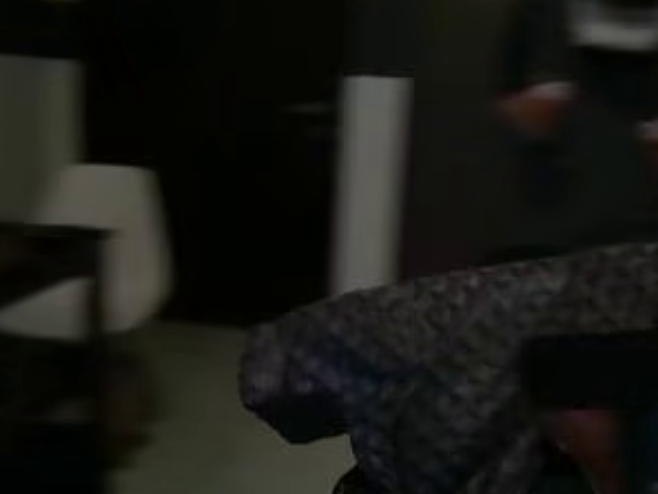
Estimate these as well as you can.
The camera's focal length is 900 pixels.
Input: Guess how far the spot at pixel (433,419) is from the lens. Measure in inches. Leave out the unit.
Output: 3.7
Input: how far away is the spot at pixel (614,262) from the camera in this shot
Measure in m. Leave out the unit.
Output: 0.103
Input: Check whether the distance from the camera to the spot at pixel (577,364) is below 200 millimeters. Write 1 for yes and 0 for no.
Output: 1
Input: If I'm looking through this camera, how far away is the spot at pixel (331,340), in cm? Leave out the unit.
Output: 10.7
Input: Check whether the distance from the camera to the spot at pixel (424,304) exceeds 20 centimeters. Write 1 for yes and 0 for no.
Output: 0
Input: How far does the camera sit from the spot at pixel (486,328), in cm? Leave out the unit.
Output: 10.0
